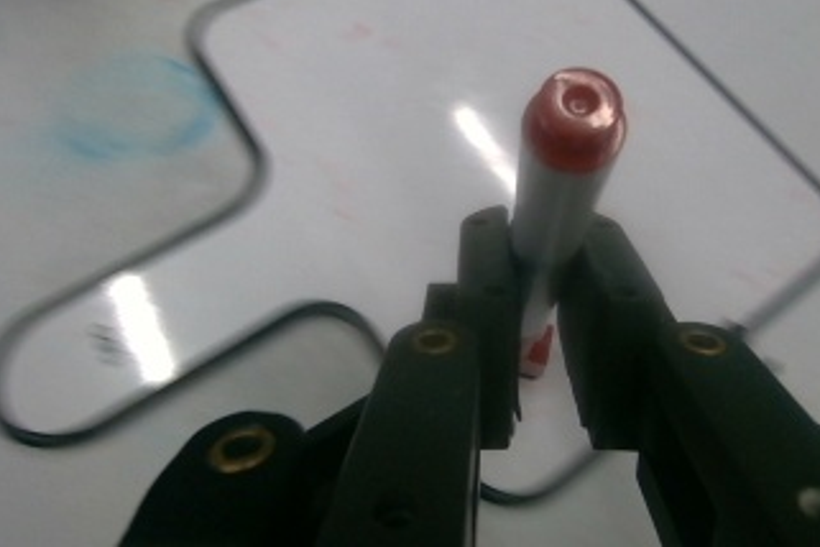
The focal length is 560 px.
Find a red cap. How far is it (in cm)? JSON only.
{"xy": [576, 116], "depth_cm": 6.8}
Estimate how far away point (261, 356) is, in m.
0.159
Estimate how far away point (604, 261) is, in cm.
8.6
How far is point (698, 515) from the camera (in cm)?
6.1
